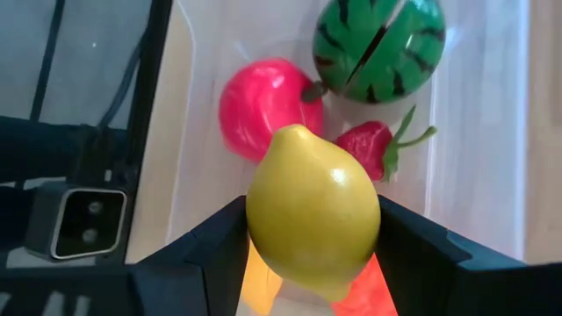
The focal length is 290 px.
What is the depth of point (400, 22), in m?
0.126
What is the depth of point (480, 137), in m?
0.169
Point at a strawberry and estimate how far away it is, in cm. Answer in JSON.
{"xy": [367, 140], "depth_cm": 15.0}
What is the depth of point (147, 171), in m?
0.226
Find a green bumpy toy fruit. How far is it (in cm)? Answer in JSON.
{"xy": [379, 36], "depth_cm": 12.9}
